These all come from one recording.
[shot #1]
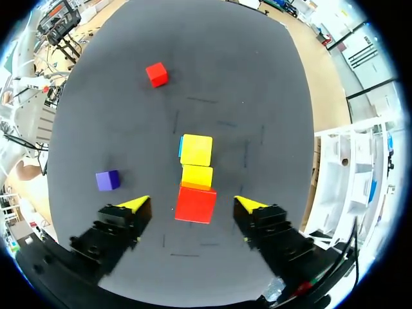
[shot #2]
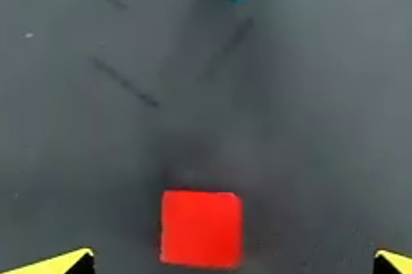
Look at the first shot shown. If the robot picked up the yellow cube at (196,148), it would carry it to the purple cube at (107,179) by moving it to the left in the frame.
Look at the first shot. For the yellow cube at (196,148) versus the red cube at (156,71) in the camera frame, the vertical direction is down.
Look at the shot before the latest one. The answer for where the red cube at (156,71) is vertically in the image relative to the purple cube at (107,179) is up.
